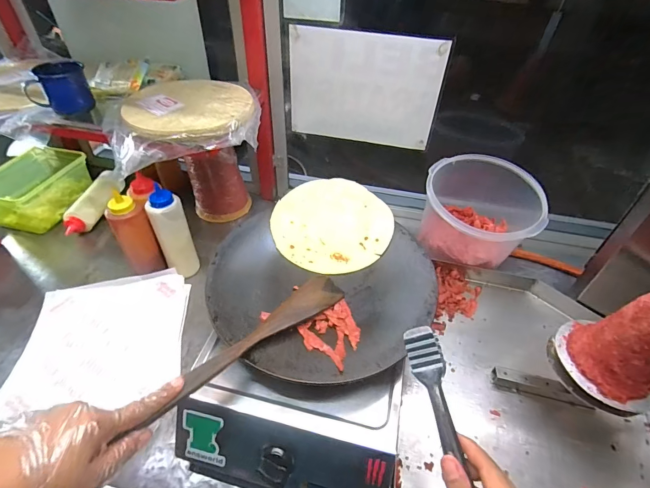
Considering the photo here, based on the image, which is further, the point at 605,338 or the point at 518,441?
the point at 518,441

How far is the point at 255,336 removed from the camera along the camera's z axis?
0.451m

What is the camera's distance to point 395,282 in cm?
54.7

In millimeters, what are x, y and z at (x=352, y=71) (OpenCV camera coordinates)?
(53, -333, 696)

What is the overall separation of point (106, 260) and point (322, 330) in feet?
1.910

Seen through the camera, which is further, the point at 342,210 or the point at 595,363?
the point at 342,210

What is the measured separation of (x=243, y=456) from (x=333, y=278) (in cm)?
26.7

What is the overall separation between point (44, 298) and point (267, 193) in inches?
20.31

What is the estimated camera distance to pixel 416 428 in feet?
1.615

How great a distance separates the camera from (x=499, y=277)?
0.709 meters

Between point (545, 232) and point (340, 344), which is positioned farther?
point (545, 232)

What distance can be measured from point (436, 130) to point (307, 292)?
0.756 m

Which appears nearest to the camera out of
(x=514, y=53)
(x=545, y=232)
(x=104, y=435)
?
(x=104, y=435)

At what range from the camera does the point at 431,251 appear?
0.714m

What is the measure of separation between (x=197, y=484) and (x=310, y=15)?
2.552ft

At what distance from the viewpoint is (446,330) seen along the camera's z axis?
0.624m

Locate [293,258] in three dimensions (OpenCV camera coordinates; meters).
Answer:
(-0.051, 0.023, 0.583)

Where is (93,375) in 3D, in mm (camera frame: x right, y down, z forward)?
(-387, 220, 603)

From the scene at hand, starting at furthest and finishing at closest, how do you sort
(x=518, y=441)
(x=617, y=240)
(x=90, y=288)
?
(x=90, y=288) → (x=617, y=240) → (x=518, y=441)

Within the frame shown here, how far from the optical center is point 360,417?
0.449m

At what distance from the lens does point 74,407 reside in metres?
0.316

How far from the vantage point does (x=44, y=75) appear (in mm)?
604

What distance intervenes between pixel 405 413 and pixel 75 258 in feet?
2.483
